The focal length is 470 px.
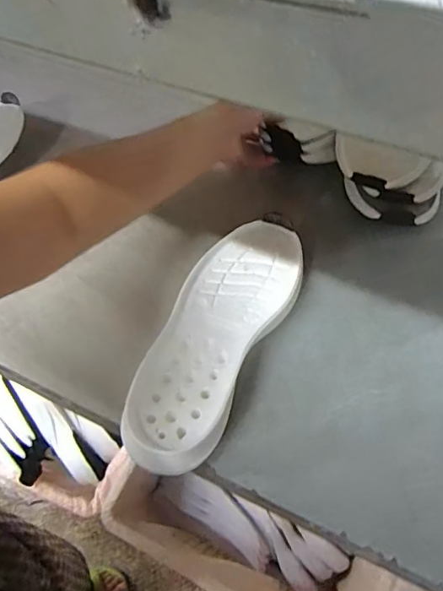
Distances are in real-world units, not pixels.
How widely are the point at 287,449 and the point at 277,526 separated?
592 mm

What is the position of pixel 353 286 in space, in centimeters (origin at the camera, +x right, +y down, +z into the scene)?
(14.1, -0.9, 51.2)

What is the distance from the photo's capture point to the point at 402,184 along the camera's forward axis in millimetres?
516

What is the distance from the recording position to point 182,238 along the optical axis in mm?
554

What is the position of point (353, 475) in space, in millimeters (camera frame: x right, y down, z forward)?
(112, 153, 400)

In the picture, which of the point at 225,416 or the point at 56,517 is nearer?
the point at 225,416

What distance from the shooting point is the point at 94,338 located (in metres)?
0.482

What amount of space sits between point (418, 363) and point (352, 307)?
0.083 meters

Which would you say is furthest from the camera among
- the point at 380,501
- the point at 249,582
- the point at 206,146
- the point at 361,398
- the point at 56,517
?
the point at 56,517

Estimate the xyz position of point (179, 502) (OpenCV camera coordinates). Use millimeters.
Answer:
(-88, 430, 967)

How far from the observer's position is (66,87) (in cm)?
70.6

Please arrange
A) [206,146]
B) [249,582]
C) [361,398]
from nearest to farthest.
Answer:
[361,398]
[206,146]
[249,582]

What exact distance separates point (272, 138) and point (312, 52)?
502mm

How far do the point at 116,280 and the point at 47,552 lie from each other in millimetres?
379

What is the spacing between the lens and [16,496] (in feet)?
2.767

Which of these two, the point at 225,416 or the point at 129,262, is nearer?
the point at 225,416

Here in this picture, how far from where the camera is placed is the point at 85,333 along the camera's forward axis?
48.7 cm

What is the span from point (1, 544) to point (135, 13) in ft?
1.952

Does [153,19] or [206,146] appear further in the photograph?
[206,146]

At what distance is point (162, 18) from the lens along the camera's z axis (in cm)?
10.0

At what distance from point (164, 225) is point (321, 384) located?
0.260 meters

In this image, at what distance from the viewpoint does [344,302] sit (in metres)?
0.499

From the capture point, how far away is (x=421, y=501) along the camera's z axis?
392 millimetres
